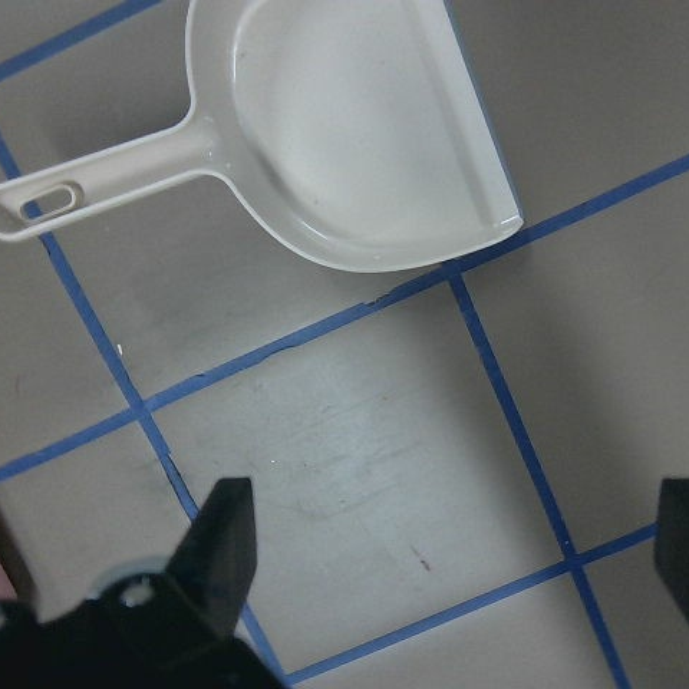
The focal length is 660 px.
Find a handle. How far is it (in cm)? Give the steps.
Pixel: (27, 207)
Edges: (90, 156), (108, 209)
Span in the image = √((108 - 90)² + (209 - 156)²) = 56 px
Physical span ≈ 3.7 cm
Depth = focal length · physical span / span in the image = 660 · 3.7 / 56 = 43.6 cm
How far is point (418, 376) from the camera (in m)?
0.466
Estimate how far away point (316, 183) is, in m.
0.445
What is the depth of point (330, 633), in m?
0.482
